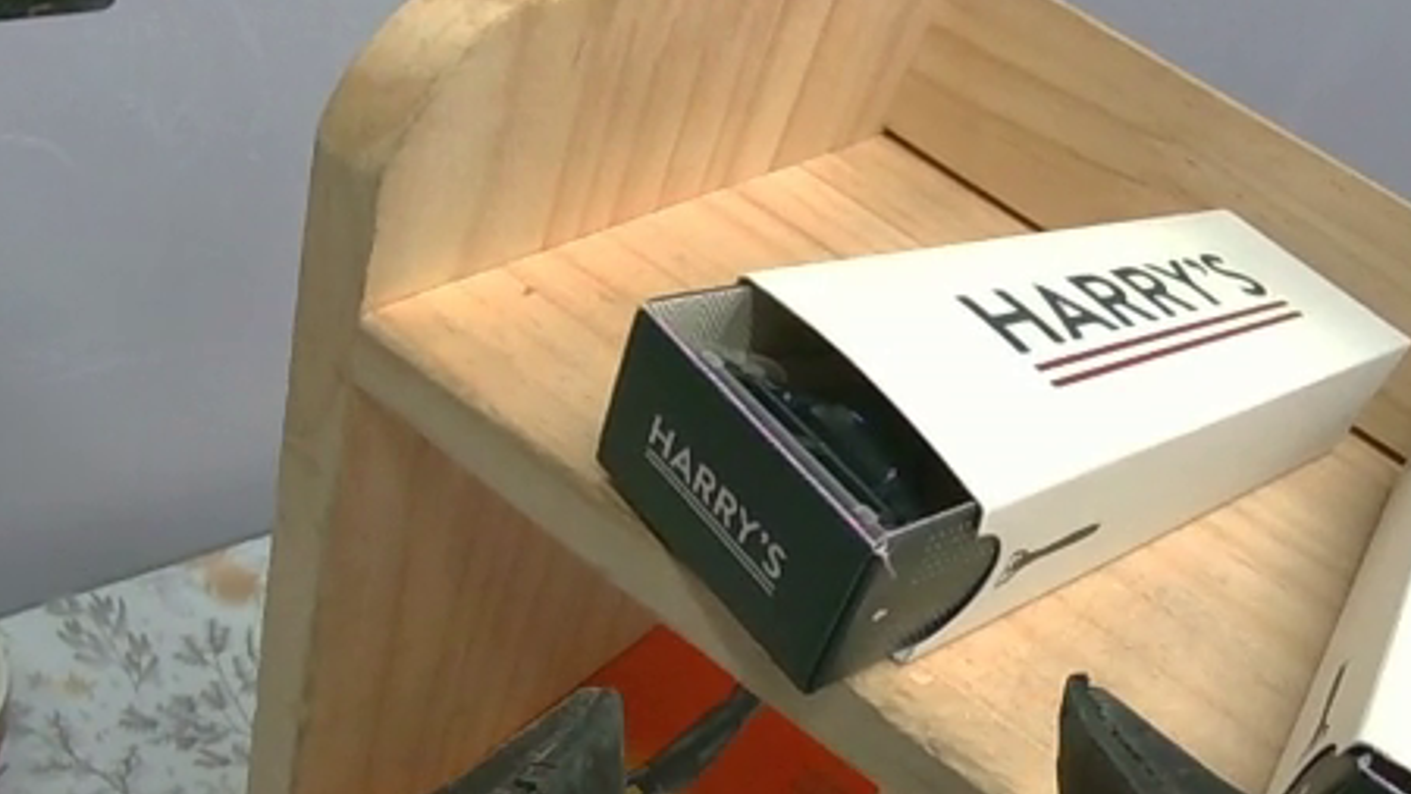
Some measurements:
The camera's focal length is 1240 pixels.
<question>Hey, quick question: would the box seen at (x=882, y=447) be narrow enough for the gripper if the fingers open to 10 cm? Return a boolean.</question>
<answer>true</answer>
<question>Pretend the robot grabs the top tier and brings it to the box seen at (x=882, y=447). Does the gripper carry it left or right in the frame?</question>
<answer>right</answer>
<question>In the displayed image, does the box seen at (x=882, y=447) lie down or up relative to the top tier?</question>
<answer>down</answer>
